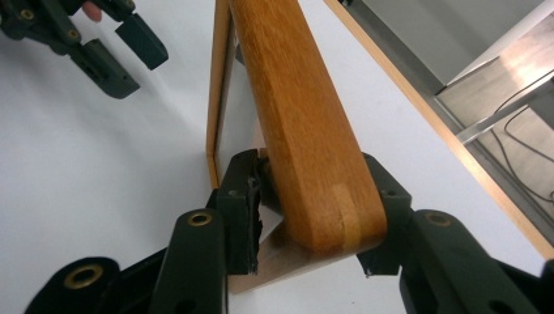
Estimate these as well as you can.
Using depth, how far is the point at (537, 190) from the point at (328, 18)? about 181.2 cm
From where this photo was taken, how far away is the point at (299, 198)? about 6.8 cm
Looking at this photo, is the point at (416, 217) or the point at (537, 190) farther from where the picture was taken? the point at (537, 190)
Determine the distance from the point at (416, 217) to the point at (536, 149). about 227.5 cm
Pick the farther one: the point at (442, 194) or the point at (536, 149). the point at (536, 149)
Where along the depth axis is the point at (328, 18), counting from the camera? about 41.3 cm
How far does the point at (302, 139) lie from the point of view of this shot? about 7.4 cm
